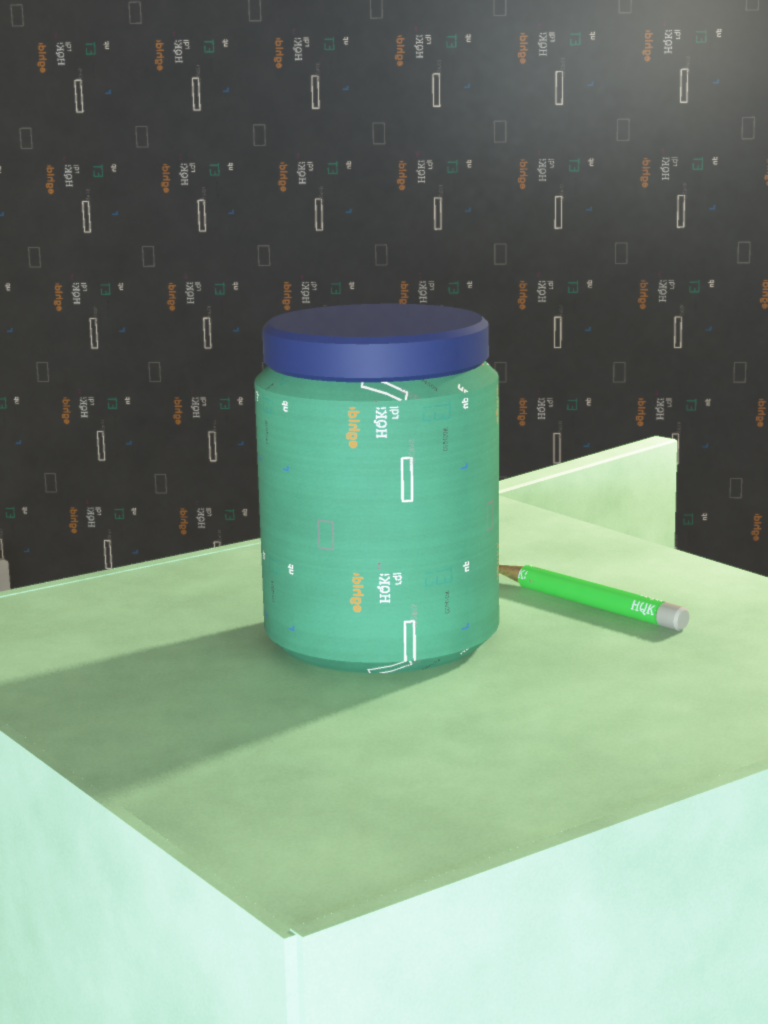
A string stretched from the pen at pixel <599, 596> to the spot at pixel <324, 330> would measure 15.4 cm.
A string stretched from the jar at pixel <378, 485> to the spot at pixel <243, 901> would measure 17.3 cm.
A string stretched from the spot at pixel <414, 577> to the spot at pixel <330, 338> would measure 8.4 cm.
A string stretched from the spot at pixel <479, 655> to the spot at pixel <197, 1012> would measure 18.5 cm.
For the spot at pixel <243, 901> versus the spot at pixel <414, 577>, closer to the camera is the spot at pixel <243, 901>.
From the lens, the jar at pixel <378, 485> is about 56.9 cm away.
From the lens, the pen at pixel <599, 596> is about 64.9 cm away.
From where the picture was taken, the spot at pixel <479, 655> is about 60.7 cm away.
